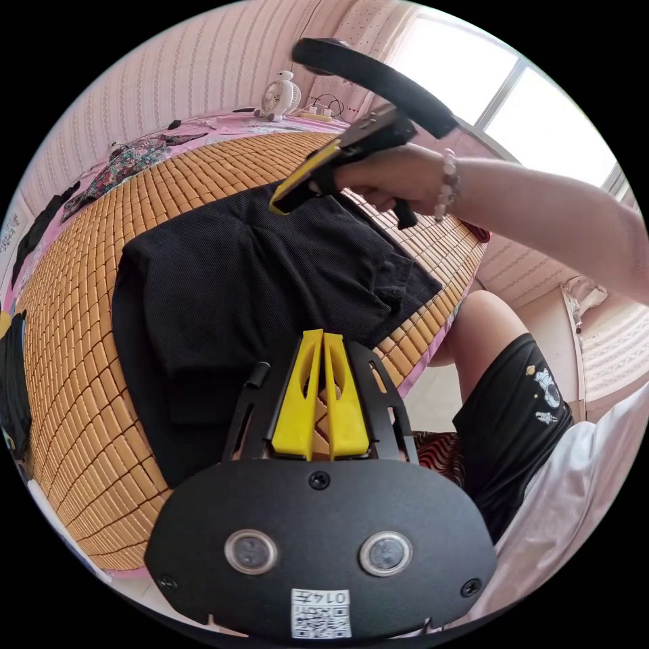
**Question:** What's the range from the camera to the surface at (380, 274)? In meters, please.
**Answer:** About 0.289 m

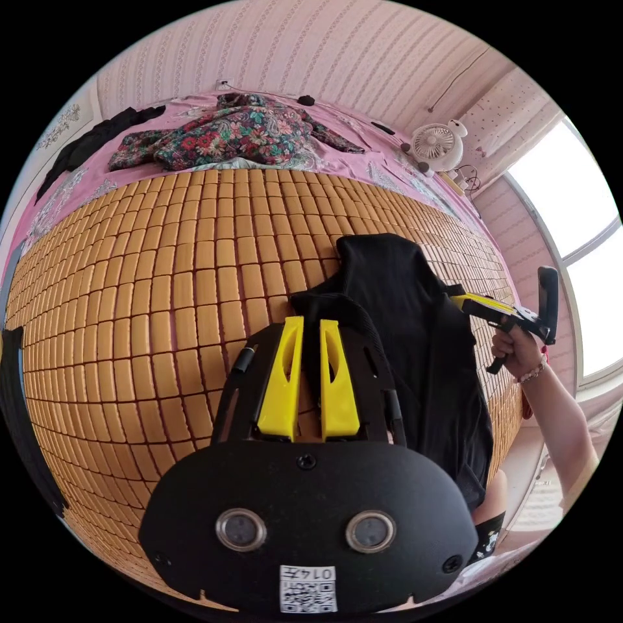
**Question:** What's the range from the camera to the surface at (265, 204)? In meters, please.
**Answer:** About 0.238 m

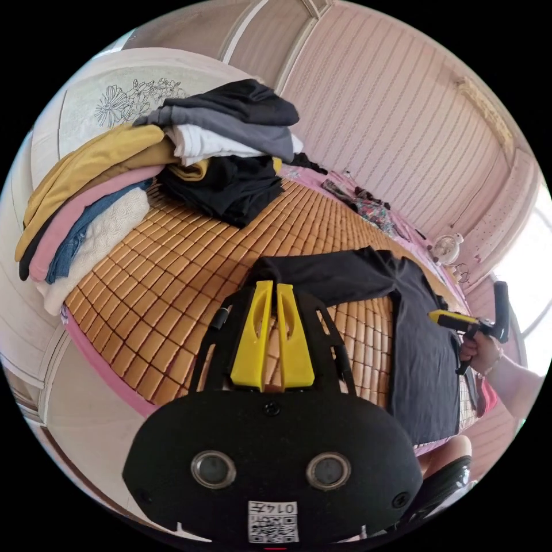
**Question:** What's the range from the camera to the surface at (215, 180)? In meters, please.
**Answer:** About 0.276 m

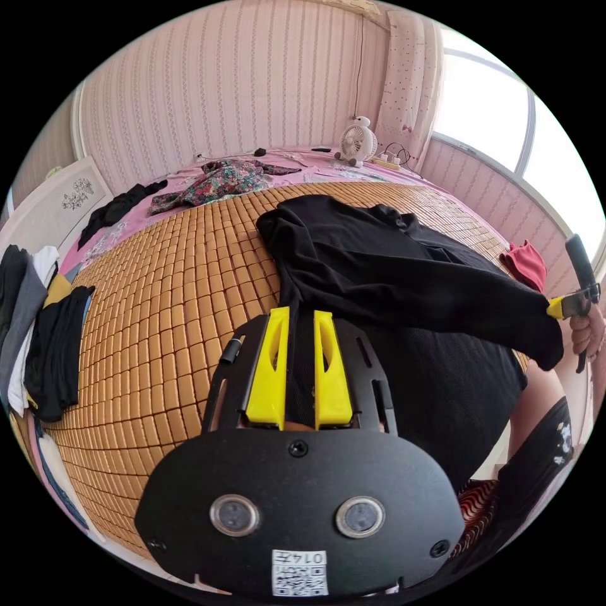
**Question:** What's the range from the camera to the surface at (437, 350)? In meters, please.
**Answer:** About 0.234 m

